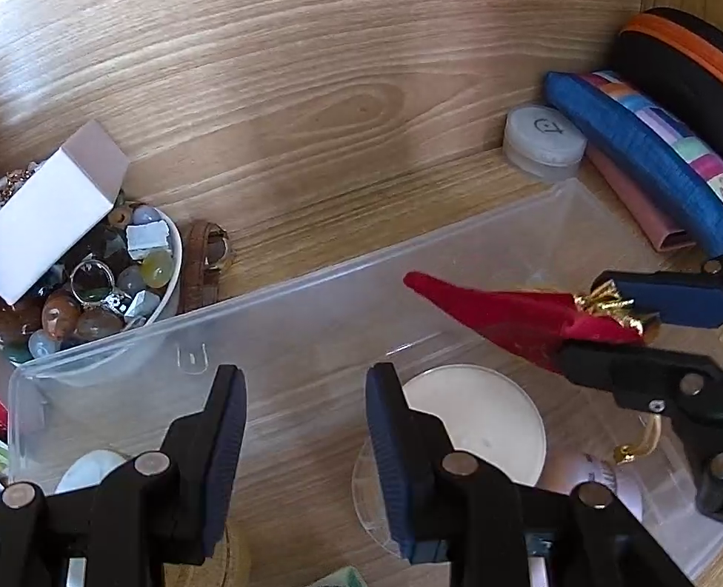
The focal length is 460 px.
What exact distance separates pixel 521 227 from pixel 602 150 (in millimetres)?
155

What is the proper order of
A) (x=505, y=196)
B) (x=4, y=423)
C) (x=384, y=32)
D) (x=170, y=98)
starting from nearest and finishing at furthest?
(x=4, y=423) → (x=170, y=98) → (x=384, y=32) → (x=505, y=196)

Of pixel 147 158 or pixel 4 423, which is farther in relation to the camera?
pixel 147 158

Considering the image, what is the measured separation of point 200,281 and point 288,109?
11.0 centimetres

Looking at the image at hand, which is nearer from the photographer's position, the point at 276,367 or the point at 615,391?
the point at 615,391

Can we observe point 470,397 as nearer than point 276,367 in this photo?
Yes

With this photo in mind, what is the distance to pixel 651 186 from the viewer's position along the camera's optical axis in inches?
9.90

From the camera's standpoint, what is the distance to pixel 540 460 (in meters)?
0.126

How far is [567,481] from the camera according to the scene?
0.415 ft

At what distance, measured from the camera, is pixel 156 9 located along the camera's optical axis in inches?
6.61

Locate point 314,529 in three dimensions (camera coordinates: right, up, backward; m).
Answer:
(-0.017, -0.101, -0.174)

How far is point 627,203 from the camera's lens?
290mm

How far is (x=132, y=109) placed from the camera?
7.81 inches

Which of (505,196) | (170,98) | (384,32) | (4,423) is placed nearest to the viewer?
(4,423)

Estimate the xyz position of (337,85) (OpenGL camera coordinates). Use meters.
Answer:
(-0.012, 0.120, -0.244)

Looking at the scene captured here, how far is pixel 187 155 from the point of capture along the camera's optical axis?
23.2 cm

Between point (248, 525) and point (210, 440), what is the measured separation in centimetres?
11.6

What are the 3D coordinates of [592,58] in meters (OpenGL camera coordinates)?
(0.203, 0.192, -0.313)

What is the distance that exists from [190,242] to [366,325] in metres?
0.119

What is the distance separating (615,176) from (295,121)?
23.4cm

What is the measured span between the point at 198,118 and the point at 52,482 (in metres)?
0.193

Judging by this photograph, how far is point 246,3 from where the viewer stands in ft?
0.612

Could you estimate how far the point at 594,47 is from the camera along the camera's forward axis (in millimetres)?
305
